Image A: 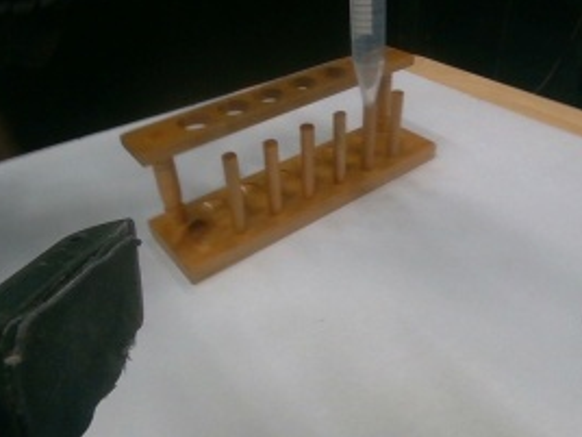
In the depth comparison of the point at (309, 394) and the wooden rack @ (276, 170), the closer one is the point at (309, 394).
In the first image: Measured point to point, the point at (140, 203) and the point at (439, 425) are 28 centimetres apart.
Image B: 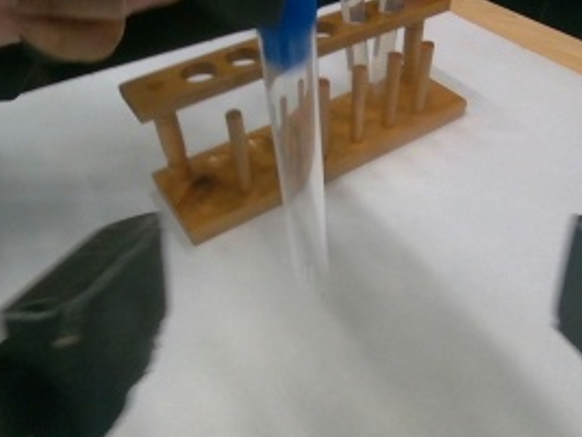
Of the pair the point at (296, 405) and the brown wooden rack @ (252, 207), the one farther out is the brown wooden rack @ (252, 207).
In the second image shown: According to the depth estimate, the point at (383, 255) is 28 centimetres from the camera.
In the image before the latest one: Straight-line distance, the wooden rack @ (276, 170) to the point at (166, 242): 9 centimetres.
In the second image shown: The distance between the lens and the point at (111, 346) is 7 centimetres.
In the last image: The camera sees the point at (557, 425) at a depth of 21 centimetres.
